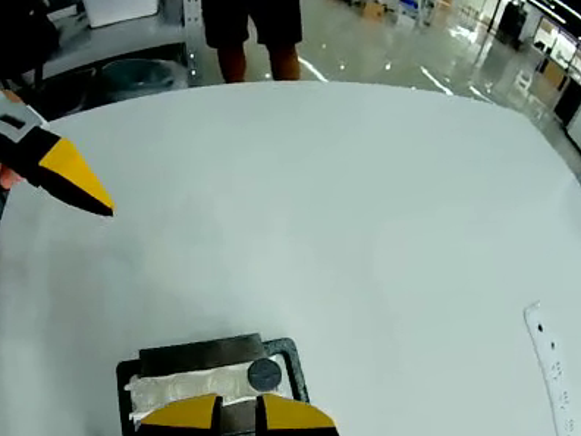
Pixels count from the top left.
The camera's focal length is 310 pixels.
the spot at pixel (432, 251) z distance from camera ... 30.6 cm.
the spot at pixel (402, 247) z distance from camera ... 30.2 cm.
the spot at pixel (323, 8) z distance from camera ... 348.5 cm.
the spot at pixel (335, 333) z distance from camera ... 23.5 cm.
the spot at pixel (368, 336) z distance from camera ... 23.8 cm.
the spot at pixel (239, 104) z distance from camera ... 41.1 cm.
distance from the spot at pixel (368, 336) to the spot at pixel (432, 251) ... 12.5 cm.
